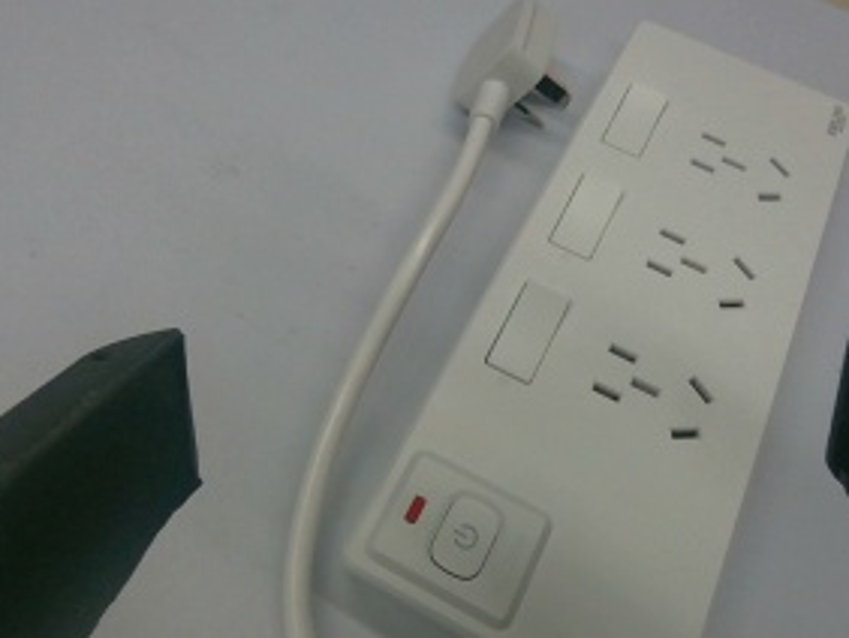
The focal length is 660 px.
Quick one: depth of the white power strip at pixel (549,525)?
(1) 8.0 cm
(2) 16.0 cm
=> 2
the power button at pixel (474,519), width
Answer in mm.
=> 13 mm
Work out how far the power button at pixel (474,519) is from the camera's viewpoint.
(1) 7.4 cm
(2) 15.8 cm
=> 2
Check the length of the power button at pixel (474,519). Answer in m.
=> 0.018 m
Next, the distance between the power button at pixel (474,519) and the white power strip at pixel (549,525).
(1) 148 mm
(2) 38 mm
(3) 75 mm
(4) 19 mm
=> 4
